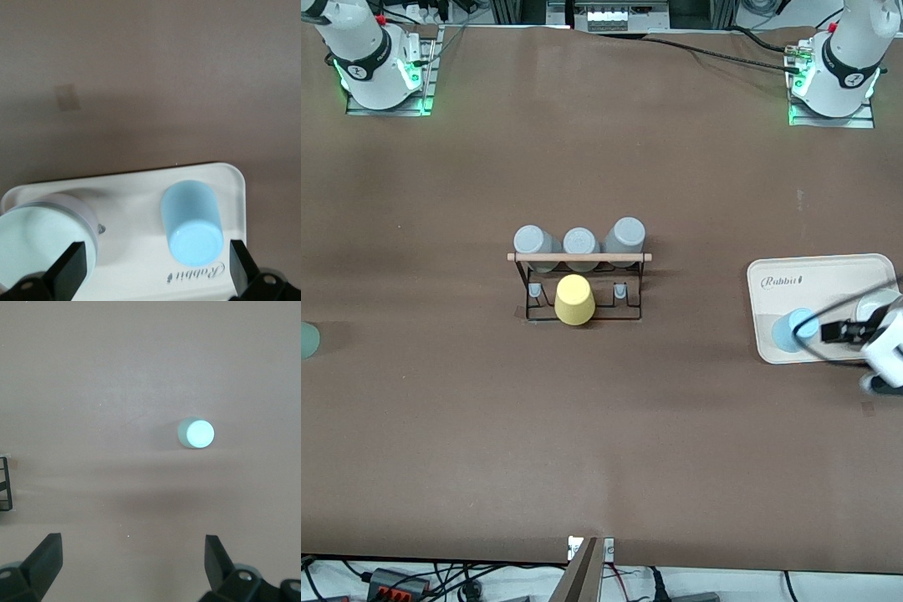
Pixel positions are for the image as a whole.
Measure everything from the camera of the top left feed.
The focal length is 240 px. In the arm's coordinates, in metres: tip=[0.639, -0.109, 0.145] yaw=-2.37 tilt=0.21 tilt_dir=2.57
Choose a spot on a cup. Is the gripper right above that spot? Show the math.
Cup: at (191, 222)
Spot straight below the gripper: (160, 165)
Gap right in the image ≈ 0.031 m
Gap up in the image ≈ -0.033 m
Image right, in the arm's axes = (cos(yaw), sin(yaw)) = (cos(-2.37), sin(-2.37)) = (-0.717, -0.697)
Image up, in the arm's axes = (-sin(yaw), cos(yaw)) = (0.697, -0.717)
Move = gap right × image right + gap up × image up = 0.031 × (-0.717, -0.697) + (-0.033) × (0.697, -0.717) = (-0.045, 0.002) m
Goal = tip + move = (0.639, -0.109) + (-0.045, 0.002) = (0.594, -0.107) m
Length of the move = √((-0.045)² + 0.002²) = 0.045 m
Lined up (within 0.02 m)? 0.045 ≥ 0.02, so no
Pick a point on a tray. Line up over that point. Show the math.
Tray: at (129, 194)
Spot straight below the gripper: (160, 165)
Gap right in the image ≈ -0.042 m
Gap up in the image ≈ -0.037 m
Image right, in the arm's axes = (cos(yaw), sin(yaw)) = (cos(-2.37), sin(-2.37)) = (-0.717, -0.697)
Image up, in the arm's axes = (-sin(yaw), cos(yaw)) = (0.697, -0.717)
Move = gap right × image right + gap up × image up = -0.042 × (-0.717, -0.697) + (-0.037) × (0.697, -0.717) = (0.004, 0.056) m
Goal = tip + move = (0.639, -0.109) + (0.004, 0.056) = (0.643, -0.053) m
Length of the move = √(0.004² + 0.056²) = 0.056 m
Already lined up (within 0.02 m)? 0.056 ≥ 0.02, so no
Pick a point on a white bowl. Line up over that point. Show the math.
White bowl: at (35, 242)
Spot straight below the gripper: (160, 165)
Gap right in the image ≈ -0.161 m
Gap up in the image ≈ -0.086 m
Image right, in the arm's axes = (cos(yaw), sin(yaw)) = (cos(-2.37), sin(-2.37)) = (-0.717, -0.697)
Image up, in the arm's axes = (-sin(yaw), cos(yaw)) = (0.697, -0.717)
Move = gap right × image right + gap up × image up = -0.161 × (-0.717, -0.697) + (-0.086) × (0.697, -0.717) = (0.055, 0.174) m
Goal = tip + move = (0.639, -0.109) + (0.055, 0.174) = (0.694, 0.065) m
Length of the move = √(0.055² + 0.174²) = 0.182 m
Already lined up (within 0.02 m)? 0.182 ≥ 0.02, so no
